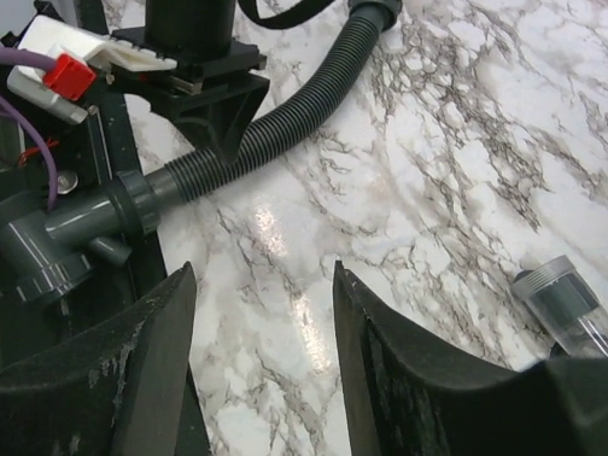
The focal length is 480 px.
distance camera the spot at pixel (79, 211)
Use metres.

0.42 m

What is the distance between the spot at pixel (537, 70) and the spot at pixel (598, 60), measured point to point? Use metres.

0.09 m

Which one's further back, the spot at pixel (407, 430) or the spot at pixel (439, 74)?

The spot at pixel (439, 74)

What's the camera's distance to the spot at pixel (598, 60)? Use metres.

0.63 m

